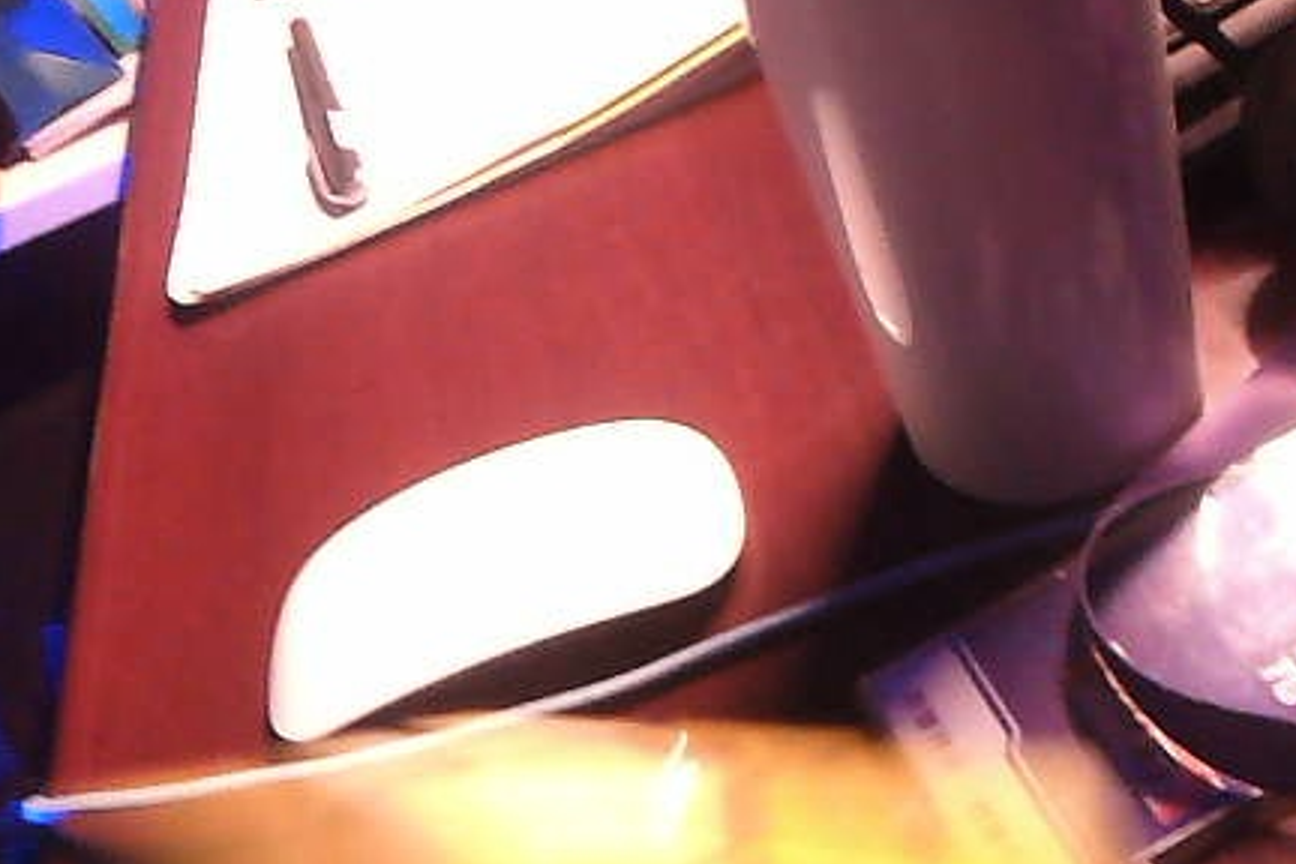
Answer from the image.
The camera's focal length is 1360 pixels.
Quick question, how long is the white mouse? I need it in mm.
114

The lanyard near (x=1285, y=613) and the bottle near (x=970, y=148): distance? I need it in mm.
99

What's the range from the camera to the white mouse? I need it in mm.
300

